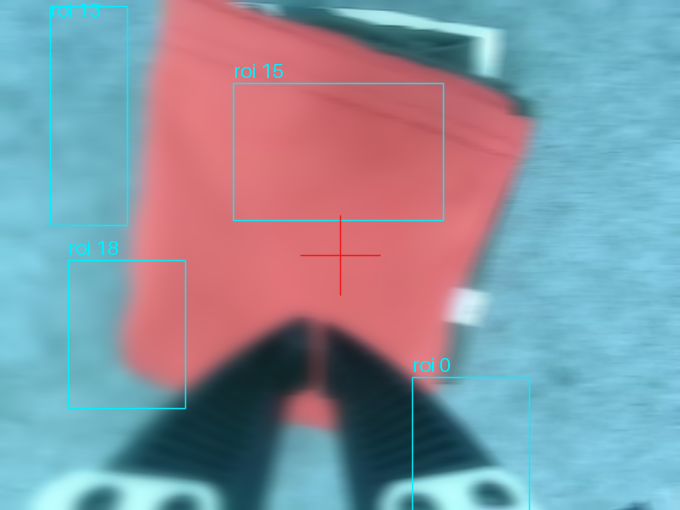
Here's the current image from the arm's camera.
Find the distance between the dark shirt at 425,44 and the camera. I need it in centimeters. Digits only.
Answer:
21.4
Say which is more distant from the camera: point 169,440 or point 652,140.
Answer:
point 652,140
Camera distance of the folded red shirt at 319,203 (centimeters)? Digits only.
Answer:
20.7
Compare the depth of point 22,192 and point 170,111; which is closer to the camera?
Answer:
point 170,111
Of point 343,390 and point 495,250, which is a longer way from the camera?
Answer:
point 495,250
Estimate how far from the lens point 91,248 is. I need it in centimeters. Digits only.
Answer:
24.6
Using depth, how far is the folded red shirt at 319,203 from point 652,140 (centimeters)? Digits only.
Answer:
20.1
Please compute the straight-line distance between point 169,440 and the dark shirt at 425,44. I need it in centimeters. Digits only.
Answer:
19.2
